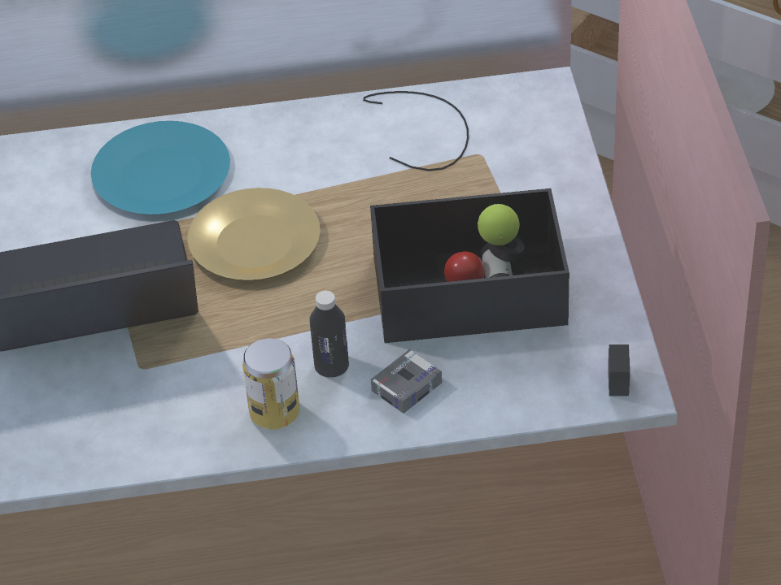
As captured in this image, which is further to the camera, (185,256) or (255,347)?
(185,256)

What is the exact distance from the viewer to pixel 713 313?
3356mm

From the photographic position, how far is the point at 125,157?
375.5 cm

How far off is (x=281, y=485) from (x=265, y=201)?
87.4 centimetres

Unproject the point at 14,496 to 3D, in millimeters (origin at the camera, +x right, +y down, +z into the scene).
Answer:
(-575, 312, 3228)

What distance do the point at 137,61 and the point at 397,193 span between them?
54.9cm

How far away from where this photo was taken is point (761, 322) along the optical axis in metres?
4.58

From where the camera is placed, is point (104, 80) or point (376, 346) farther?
point (104, 80)

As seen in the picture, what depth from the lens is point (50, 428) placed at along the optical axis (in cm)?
332.2

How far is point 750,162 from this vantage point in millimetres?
4456

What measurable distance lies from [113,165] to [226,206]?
9.53 inches

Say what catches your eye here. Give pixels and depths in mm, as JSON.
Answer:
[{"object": "plate", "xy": [160, 167], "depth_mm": 3736}]

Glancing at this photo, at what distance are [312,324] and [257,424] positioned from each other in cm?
17.8

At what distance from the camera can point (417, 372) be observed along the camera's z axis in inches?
131.11

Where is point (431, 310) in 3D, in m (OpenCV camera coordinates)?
(0.066, 0.029, 3.374)

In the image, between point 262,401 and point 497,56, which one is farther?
point 497,56

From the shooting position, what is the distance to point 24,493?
323.1cm

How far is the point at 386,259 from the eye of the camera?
3.55 metres
